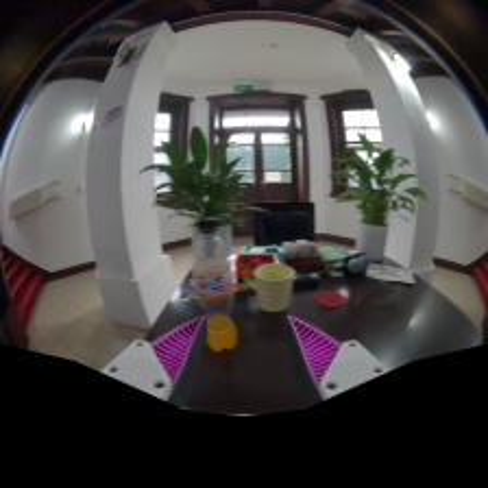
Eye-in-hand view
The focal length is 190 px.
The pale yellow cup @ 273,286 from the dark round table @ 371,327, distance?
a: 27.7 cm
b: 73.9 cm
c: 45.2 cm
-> a: 27.7 cm
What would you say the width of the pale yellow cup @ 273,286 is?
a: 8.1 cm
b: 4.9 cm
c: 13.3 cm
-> a: 8.1 cm
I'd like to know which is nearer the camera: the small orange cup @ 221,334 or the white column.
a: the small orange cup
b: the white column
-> a: the small orange cup
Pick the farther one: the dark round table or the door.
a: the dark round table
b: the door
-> b: the door
